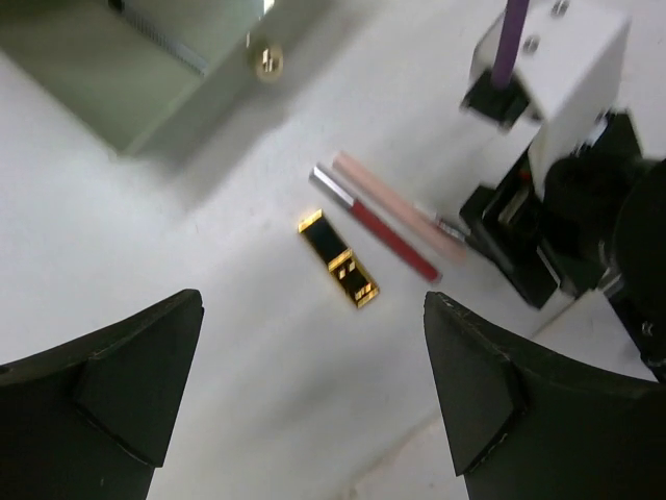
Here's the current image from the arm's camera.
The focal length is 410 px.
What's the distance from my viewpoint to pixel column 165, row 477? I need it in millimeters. Looks like 311 millimeters.
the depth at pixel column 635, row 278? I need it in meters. Somewhere near 0.115 meters.
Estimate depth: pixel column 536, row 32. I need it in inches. 6.2 inches from the camera.
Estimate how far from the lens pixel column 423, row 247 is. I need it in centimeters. Estimated at 33.2 centimeters.
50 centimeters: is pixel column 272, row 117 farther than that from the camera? No.
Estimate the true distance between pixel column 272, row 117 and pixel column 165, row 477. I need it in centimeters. ~29.0 centimeters
